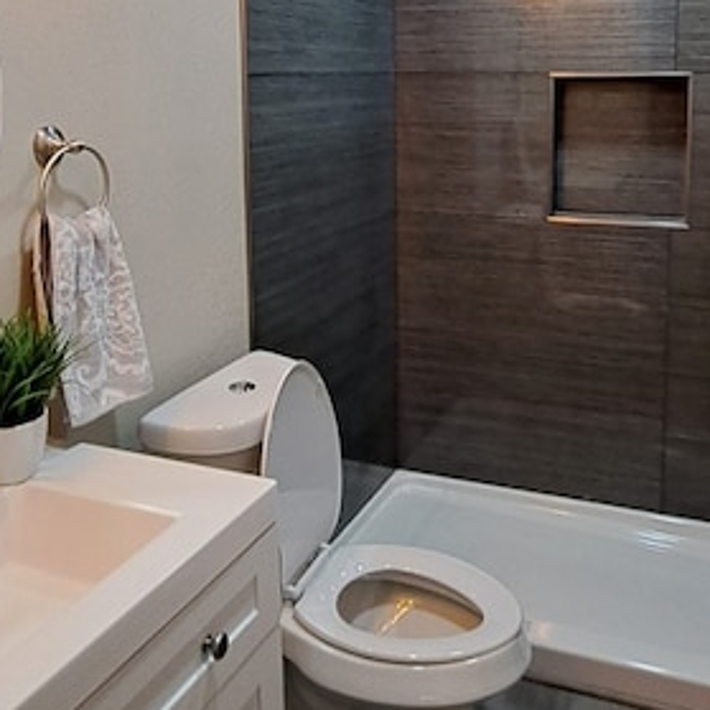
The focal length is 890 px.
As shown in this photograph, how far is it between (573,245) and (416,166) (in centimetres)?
56

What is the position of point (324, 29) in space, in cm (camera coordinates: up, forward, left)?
(87, 226, 8)

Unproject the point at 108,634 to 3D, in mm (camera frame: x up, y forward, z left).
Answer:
(-296, 1076, 267)

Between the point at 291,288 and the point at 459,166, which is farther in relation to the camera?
the point at 459,166

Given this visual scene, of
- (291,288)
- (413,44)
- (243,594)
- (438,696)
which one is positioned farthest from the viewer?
(413,44)

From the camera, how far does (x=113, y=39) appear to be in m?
1.58

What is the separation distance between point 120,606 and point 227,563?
0.21 m

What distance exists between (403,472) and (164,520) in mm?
1822

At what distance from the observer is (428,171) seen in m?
2.77

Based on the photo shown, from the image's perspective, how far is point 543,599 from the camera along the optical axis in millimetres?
2494

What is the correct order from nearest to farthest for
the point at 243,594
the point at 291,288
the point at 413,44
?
the point at 243,594, the point at 291,288, the point at 413,44

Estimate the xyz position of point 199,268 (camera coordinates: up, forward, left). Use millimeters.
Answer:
(192, 1897, 322)

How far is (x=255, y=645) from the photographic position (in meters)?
1.40

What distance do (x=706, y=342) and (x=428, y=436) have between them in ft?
3.11

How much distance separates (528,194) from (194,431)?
143 cm

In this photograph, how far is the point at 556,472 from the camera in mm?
2889

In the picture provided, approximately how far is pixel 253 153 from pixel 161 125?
32 cm

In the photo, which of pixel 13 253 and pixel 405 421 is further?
pixel 405 421

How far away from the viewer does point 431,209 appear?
2.81 meters

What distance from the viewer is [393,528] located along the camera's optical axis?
283cm

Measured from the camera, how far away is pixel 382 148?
106 inches

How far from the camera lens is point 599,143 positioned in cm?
262

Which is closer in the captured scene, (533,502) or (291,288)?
(291,288)
